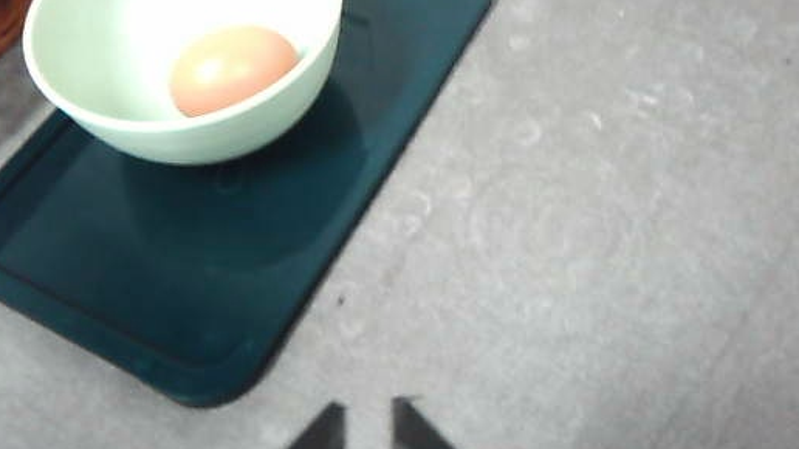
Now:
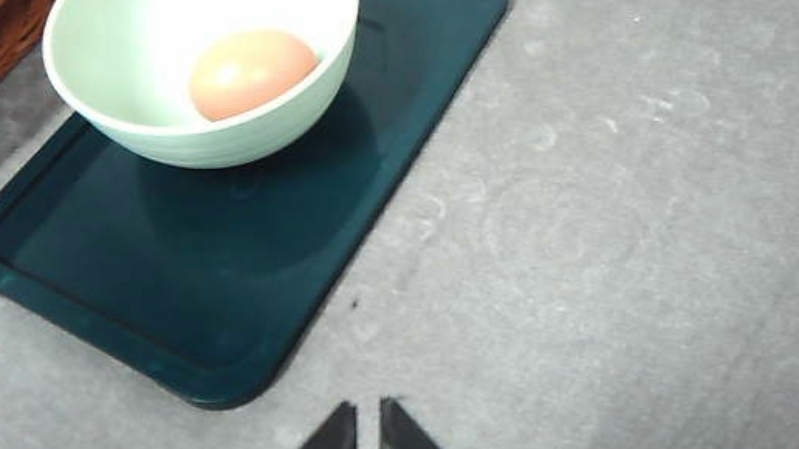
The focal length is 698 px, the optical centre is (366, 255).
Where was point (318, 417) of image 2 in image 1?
[305, 415]
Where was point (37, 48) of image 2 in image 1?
[18, 43]
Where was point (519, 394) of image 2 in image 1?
[505, 389]
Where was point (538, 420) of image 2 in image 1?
[524, 415]
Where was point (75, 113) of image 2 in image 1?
[56, 109]
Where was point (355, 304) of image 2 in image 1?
[341, 301]
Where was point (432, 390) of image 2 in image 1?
[419, 387]
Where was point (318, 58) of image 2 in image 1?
[300, 54]
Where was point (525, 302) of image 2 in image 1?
[511, 298]
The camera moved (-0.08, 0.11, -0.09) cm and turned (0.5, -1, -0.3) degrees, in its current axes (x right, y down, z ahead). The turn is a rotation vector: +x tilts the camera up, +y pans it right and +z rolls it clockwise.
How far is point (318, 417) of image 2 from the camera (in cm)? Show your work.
In image 1: (305, 415)
Lens distortion: small
Corrected for the turn = (305, 415) rotated by (-0.5, 1, 0.3) degrees = (316, 421)
Disparity in y = 421 - 417 = 4 px, too small to triangulate
Depth by eye: about 26.9 cm
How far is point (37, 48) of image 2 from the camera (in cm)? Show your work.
In image 1: (18, 43)
Lens distortion: small
Corrected for the turn = (18, 43) rotated by (-0.5, 1, 0.3) degrees = (35, 50)
Disparity in x = 35 - 37 = -2 px, too small to triangulate
Depth by eye: about 38.4 cm
